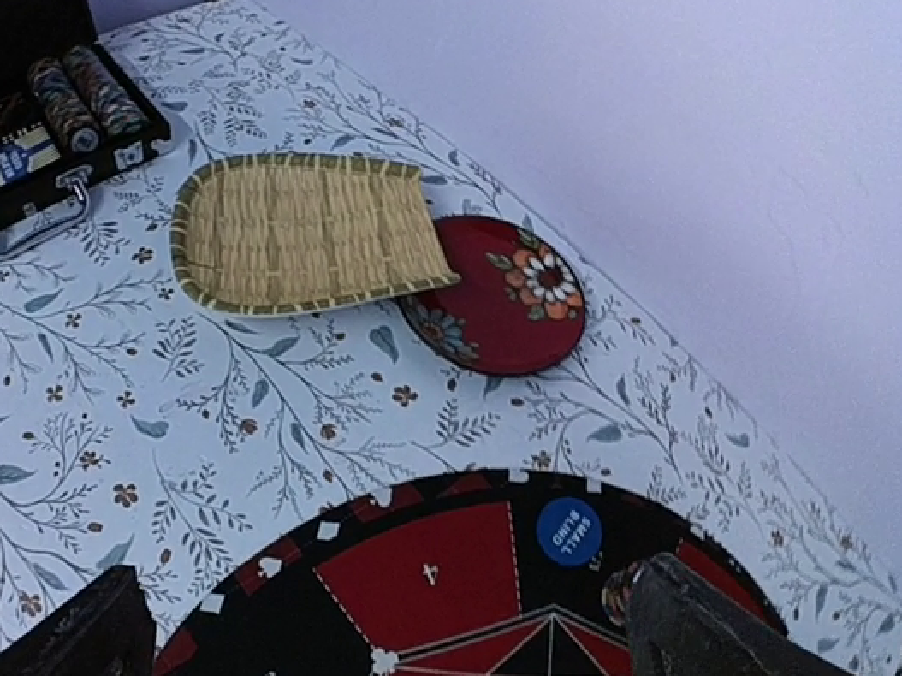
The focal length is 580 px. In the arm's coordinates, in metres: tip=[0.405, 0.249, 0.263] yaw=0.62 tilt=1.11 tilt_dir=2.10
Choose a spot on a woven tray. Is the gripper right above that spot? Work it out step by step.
Woven tray: at (290, 233)
Where the gripper would land: (312, 661)
Gap right in the picture ≈ -0.031 m
Gap up in the picture ≈ 0.317 m
Picture right, in the arm's axes = (cos(yaw), sin(yaw)) = (cos(0.62), sin(0.62)) = (0.814, 0.581)
Picture up, in the arm's axes = (-sin(yaw), cos(yaw)) = (-0.581, 0.814)
Move = gap right * picture right + gap up * picture up = -0.031 * (0.814, 0.581) + 0.317 * (-0.581, 0.814) = (-0.209, 0.240) m
New position = tip + move = (0.405, 0.249) + (-0.209, 0.240) = (0.196, 0.489) m
Distance to move = sqrt((-0.209)^2 + 0.240^2) = 0.318 m
Lined up (within 0.02 m)? 0.318 >= 0.02, so no
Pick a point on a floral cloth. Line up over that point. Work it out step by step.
Floral cloth: at (47, 421)
Where the gripper would land: (312, 661)
Gap right in the picture ≈ -0.188 m
Gap up in the picture ≈ 0.136 m
Picture right, in the arm's axes = (cos(yaw), sin(yaw)) = (cos(0.62), sin(0.62)) = (0.814, 0.581)
Picture up, in the arm's axes = (-sin(yaw), cos(yaw)) = (-0.581, 0.814)
Move = gap right * picture right + gap up * picture up = -0.188 * (0.814, 0.581) + 0.136 * (-0.581, 0.814) = (-0.232, 0.001) m
New position = tip + move = (0.405, 0.249) + (-0.232, 0.001) = (0.173, 0.250) m
Distance to move = sqrt((-0.232)^2 + 0.001^2) = 0.232 m
Lined up before moving (within 0.02 m)? 0.232 >= 0.02, so no
